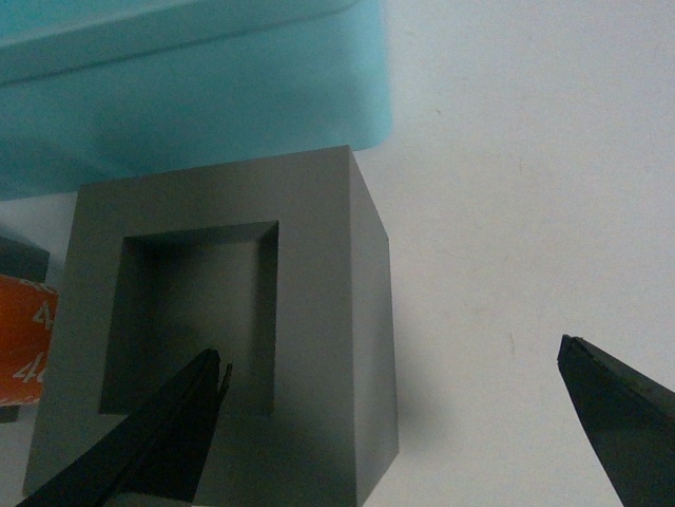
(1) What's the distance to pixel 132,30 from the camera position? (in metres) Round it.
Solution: 0.12
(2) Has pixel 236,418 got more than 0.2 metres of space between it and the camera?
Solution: no
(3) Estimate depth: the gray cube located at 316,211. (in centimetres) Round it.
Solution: 11
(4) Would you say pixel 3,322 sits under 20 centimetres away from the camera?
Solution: yes
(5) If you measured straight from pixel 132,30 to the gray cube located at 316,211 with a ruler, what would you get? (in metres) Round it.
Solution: 0.08
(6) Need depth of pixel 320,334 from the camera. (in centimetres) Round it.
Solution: 10
